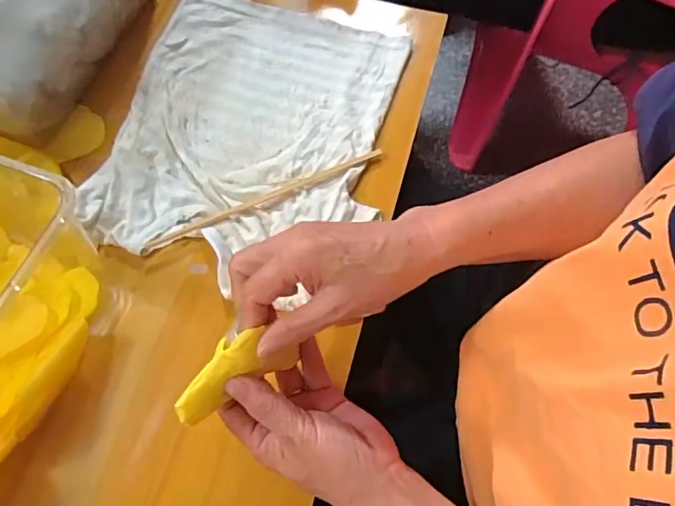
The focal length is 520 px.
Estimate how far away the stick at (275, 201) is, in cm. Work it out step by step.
Endpoints: (140, 253), (381, 152)
Physical span ~ 23.7 cm
Span in pixels = sqrt((381 - 140)**2 + (253 - 152)**2) = 261 px
Distance = focal length * physical span / span in pixels = 520 * 23.7 / 261 = 47.2 cm
